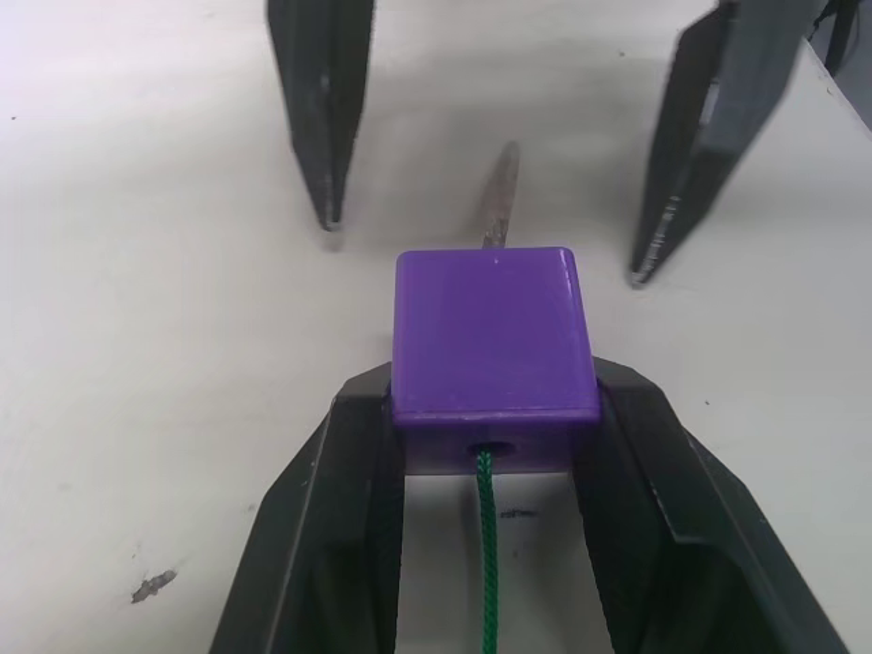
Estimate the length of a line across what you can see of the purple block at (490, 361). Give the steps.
Real span: about 2.9 cm
Edge pixels: (392, 363), (592, 359)
Apparent span = sqrt((592 - 392)^2 + (363 - 359)^2) = 200 px
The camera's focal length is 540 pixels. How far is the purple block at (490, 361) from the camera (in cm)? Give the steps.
Depth = focal length * real span / apparent span = 540 * 2.9 / 200 = 7.8 cm
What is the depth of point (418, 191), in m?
0.124
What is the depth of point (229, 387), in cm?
10.3
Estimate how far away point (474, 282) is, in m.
0.083
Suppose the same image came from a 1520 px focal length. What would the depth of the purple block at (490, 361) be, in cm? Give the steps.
Depth = focal length * real span / apparent span = 1520 * 2.9 / 200 = 22.0 cm
